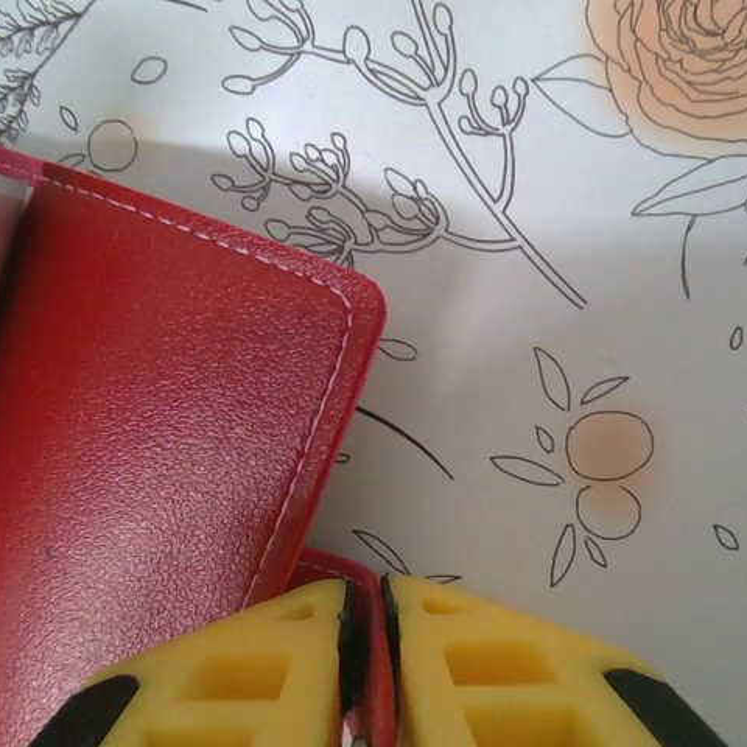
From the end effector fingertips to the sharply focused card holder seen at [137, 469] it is 42 mm.
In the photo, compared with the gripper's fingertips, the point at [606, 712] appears lower.
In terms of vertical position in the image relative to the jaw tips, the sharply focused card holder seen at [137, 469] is further up.
